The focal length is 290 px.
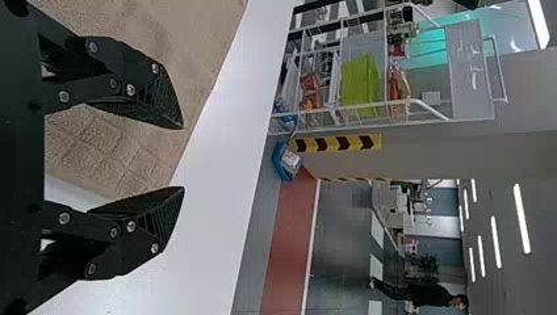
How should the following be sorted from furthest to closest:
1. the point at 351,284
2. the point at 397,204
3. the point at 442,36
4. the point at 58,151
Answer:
the point at 397,204 → the point at 351,284 → the point at 442,36 → the point at 58,151

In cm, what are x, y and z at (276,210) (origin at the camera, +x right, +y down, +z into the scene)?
(-5.4, 46.1, 242.6)

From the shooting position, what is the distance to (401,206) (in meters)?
8.077

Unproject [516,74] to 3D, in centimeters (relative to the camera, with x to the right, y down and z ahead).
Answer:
(163.4, -57.5, 197.2)

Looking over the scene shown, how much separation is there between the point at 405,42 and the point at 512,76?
847 millimetres

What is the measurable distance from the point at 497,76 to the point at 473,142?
0.459 m

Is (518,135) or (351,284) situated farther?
(351,284)

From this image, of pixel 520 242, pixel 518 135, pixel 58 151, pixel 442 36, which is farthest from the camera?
pixel 520 242

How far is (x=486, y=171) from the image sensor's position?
2.340 meters

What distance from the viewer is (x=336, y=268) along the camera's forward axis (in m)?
3.935

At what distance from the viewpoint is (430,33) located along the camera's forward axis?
2.066 metres

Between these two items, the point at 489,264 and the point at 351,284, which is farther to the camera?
the point at 489,264

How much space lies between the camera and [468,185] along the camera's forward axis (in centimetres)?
955.9

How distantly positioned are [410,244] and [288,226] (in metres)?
11.369

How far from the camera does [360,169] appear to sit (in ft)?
8.984

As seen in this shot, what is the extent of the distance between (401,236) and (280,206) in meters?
10.312

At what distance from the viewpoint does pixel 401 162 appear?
2447mm

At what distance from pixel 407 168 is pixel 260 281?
5.211ft

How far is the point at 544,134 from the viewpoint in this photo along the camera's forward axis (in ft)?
5.902

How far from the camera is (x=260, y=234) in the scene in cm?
219.8

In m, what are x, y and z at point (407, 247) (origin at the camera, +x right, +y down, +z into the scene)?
(5.430, 3.960, 12.326)

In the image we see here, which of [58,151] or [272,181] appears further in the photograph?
[272,181]

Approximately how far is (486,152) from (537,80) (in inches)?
21.98
